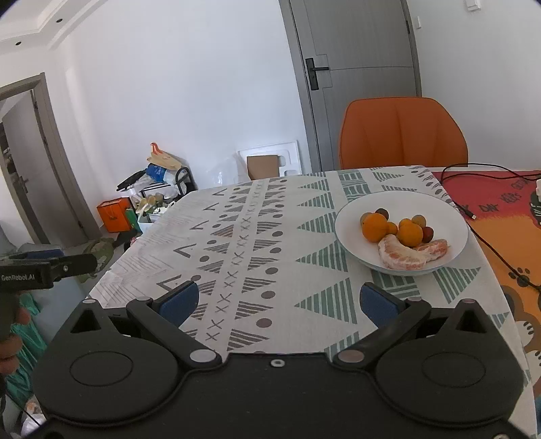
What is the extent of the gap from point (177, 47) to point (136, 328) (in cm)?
211.9

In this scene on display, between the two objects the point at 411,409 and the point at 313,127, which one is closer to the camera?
the point at 411,409

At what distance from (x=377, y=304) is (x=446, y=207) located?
0.343 metres

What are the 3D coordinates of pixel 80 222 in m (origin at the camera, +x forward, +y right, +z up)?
(2.310, -2.336, 0.004)

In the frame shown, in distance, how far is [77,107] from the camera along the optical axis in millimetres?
1798

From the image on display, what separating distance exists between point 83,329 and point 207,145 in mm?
2039

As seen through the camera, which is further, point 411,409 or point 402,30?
point 402,30

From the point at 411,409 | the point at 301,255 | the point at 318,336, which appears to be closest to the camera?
the point at 411,409

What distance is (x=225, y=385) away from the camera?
46mm

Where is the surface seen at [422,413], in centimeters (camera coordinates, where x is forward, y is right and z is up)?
(3.3, 2.8, -3.7)

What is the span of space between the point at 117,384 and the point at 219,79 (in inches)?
77.58

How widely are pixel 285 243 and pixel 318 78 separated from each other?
154.0cm

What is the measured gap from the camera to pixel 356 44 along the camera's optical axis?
1350 mm

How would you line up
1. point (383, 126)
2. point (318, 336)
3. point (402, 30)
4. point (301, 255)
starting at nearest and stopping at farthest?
1. point (318, 336)
2. point (301, 255)
3. point (383, 126)
4. point (402, 30)

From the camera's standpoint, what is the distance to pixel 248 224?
49.1cm

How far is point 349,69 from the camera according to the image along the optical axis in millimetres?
1456

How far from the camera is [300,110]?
5.515ft

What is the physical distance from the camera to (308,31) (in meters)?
1.349

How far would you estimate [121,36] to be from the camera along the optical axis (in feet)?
4.641

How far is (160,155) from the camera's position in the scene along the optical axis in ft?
6.287

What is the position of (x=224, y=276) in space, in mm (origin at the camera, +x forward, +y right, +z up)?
(385, -84, -83)

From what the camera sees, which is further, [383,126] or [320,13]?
[320,13]

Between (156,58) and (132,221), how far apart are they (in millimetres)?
1537
